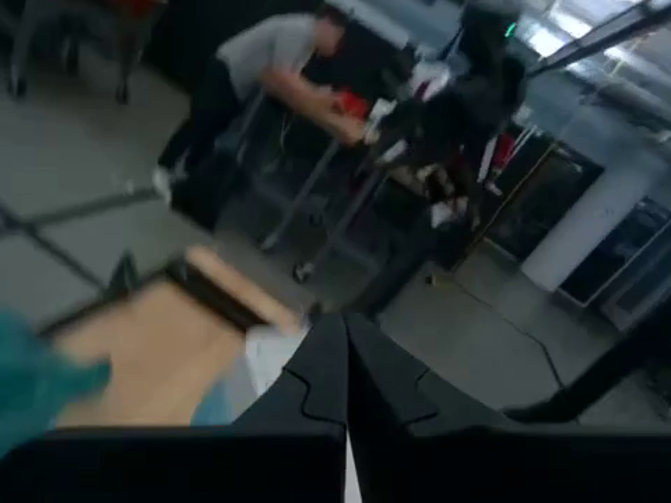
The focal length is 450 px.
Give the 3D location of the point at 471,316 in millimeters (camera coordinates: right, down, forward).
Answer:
(1285, 618, 4379)

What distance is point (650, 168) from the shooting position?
5.073 m

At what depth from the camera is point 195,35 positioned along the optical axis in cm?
456.6

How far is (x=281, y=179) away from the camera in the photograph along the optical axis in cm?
330.7

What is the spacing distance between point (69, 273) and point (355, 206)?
1602 millimetres

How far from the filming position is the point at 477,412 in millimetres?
62

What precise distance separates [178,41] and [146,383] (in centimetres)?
482.0

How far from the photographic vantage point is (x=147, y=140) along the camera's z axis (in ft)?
11.426

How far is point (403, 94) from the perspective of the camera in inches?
20.35

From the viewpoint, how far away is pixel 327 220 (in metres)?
3.911

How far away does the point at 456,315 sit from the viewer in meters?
4.166

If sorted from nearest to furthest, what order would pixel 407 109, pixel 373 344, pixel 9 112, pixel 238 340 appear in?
pixel 373 344 → pixel 407 109 → pixel 238 340 → pixel 9 112

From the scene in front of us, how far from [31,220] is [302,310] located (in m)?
1.507

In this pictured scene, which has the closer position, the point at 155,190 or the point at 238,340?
the point at 238,340

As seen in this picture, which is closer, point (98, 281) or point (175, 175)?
point (98, 281)

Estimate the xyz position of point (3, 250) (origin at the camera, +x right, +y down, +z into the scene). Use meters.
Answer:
(-1.391, -0.003, 1.791)
